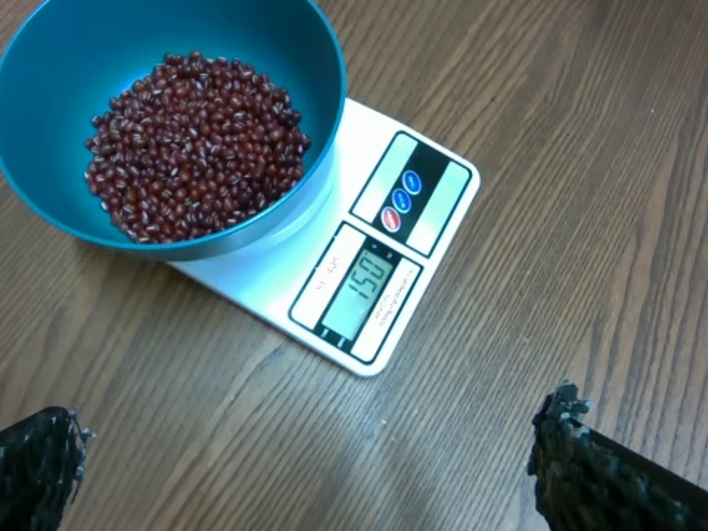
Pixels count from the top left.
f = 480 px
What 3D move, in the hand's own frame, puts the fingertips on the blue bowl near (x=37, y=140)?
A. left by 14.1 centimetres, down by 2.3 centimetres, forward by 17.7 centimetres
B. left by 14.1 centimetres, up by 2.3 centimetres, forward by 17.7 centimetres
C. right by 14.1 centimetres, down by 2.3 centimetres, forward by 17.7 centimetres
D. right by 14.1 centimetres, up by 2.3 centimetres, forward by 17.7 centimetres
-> B
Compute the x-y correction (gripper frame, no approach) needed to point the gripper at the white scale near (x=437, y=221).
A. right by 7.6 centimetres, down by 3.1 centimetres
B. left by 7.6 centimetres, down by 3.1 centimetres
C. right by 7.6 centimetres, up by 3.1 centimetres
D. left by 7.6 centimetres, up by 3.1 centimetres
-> A
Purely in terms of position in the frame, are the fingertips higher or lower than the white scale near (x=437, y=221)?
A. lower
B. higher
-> A
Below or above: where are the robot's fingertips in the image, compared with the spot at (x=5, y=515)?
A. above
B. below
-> A
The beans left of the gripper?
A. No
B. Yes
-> B
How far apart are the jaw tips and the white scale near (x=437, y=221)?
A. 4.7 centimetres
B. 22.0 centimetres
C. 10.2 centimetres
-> B
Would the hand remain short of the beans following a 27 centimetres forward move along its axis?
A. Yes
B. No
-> B
